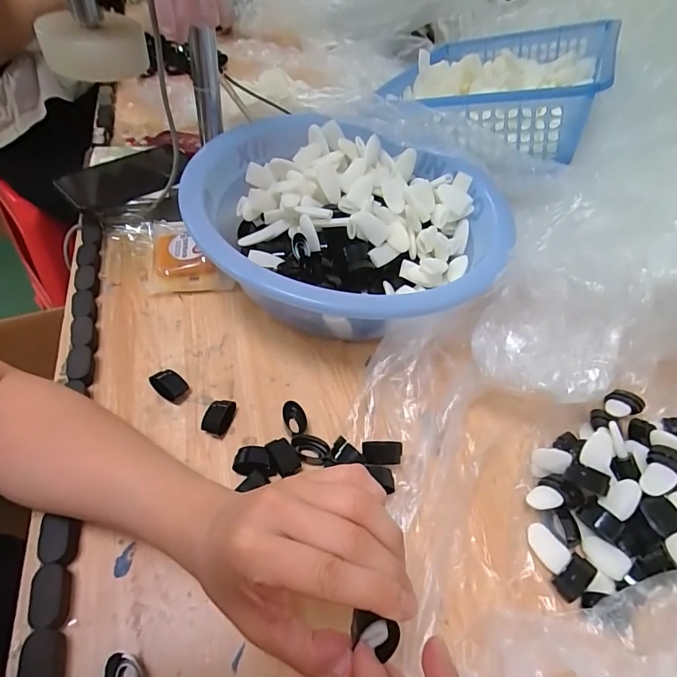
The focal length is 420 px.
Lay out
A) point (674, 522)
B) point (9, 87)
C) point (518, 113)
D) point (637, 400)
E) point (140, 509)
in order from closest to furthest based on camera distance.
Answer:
1. point (140, 509)
2. point (674, 522)
3. point (637, 400)
4. point (518, 113)
5. point (9, 87)

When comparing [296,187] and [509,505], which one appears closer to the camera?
[509,505]

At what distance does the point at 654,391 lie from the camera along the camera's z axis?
44.7cm

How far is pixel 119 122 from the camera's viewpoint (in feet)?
2.32

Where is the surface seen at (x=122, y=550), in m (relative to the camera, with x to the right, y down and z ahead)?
(-0.159, 0.156, 0.312)

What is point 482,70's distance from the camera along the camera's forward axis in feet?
2.54

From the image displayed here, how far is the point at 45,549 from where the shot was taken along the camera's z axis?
29.1 cm

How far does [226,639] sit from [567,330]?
373 millimetres

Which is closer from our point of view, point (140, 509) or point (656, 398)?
point (140, 509)

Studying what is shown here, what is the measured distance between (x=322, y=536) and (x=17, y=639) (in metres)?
0.24

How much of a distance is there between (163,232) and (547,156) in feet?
1.58

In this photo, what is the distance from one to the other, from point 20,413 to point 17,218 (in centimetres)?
83.5

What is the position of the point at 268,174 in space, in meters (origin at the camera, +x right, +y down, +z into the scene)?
(-0.088, -0.206, 0.533)

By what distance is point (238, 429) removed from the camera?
1.260ft

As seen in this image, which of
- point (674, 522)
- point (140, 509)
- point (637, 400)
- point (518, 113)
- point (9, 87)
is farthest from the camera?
point (9, 87)

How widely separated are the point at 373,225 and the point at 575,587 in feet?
1.27

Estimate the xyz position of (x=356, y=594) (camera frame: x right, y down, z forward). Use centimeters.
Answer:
(0.8, 11.1, 18.4)

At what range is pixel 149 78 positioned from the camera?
2.703ft

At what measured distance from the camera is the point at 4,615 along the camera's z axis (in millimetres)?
368

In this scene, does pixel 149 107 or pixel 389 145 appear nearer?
pixel 389 145

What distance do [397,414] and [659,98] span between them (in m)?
0.53

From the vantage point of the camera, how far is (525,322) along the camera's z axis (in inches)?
16.83

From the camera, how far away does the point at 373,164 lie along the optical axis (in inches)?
21.21
